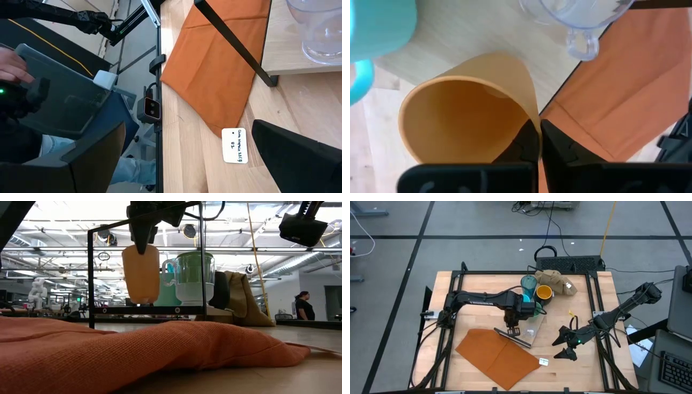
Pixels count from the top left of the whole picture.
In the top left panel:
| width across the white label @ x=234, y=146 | 3.5 cm |
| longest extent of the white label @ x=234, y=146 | 4.9 cm |
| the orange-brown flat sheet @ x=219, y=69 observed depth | 32.2 cm |
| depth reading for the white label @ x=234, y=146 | 25.0 cm |
